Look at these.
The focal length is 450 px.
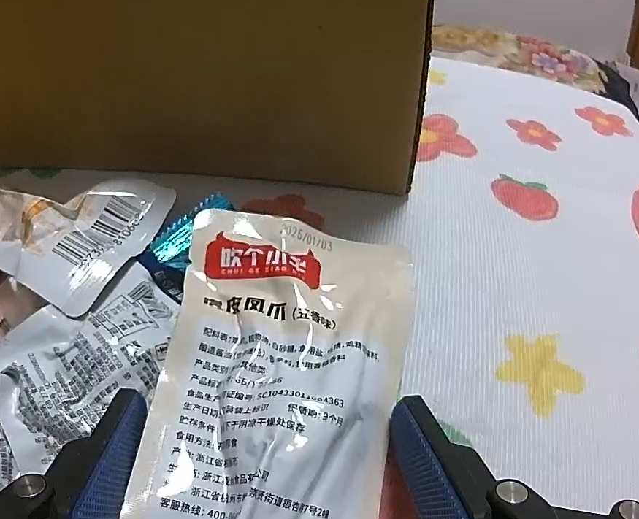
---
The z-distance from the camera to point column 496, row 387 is 13.0 centimetres.
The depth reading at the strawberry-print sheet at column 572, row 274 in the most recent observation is 16.3 centimetres.
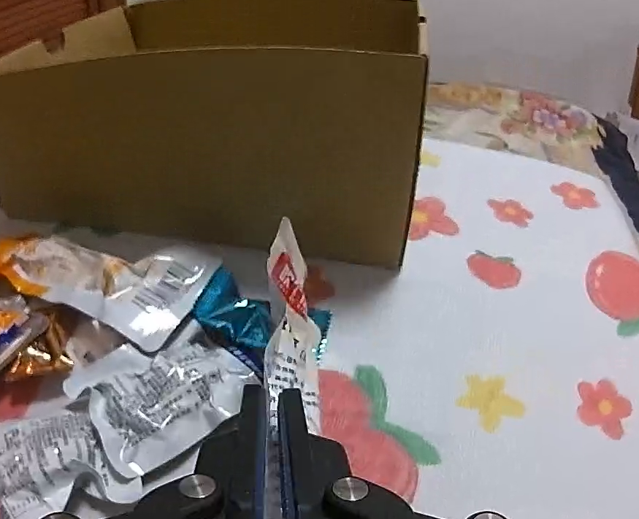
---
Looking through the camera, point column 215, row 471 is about 8.5 centimetres away.
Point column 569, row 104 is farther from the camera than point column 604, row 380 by 98.6 centimetres.
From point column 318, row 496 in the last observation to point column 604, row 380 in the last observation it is 18.6 centimetres.
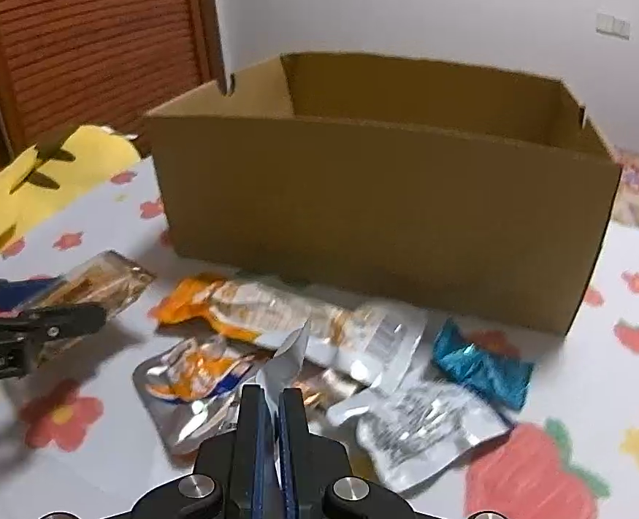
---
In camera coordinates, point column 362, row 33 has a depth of 194.2 centimetres.
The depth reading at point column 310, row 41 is 205.1 centimetres.
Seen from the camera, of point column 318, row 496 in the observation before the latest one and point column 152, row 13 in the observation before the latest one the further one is point column 152, row 13 in the observation before the latest one.
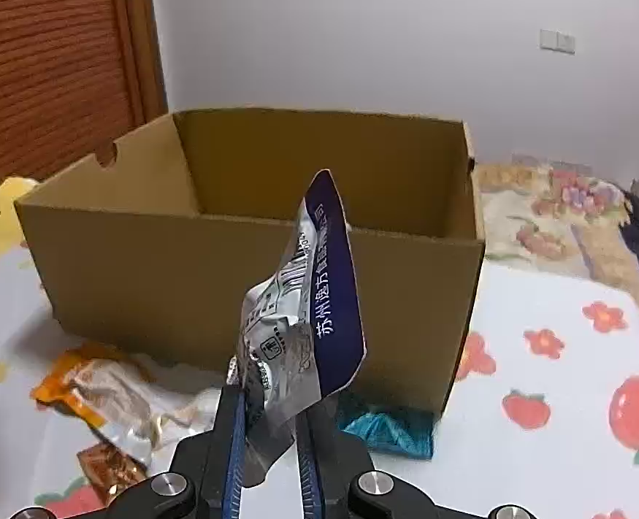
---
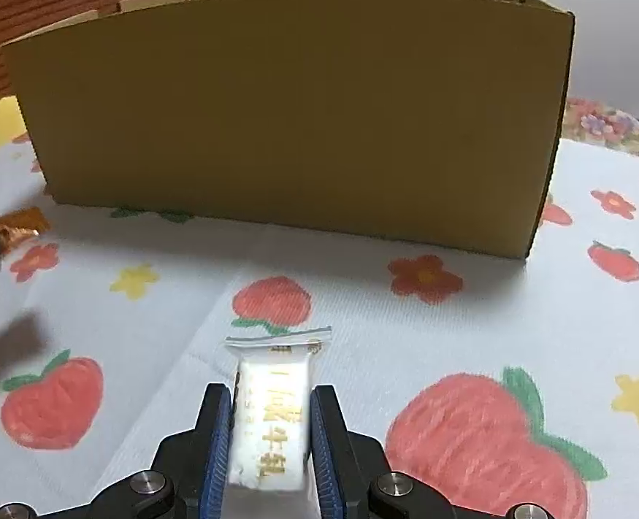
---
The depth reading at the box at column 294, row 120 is 19.6 centimetres.
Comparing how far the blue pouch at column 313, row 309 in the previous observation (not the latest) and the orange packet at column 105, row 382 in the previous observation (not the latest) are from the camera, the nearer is the blue pouch.
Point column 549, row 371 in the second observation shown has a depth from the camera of 19.9 centimetres.
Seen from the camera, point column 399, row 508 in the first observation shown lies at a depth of 10.4 centimetres.
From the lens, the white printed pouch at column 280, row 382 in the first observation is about 10.9 centimetres away.
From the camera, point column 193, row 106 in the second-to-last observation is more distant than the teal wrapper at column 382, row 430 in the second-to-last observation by 200.5 centimetres.
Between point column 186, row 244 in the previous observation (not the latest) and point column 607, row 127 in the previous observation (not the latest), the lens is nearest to point column 186, row 244 in the previous observation (not the latest).
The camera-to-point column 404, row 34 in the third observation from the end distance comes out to 188.1 centimetres.
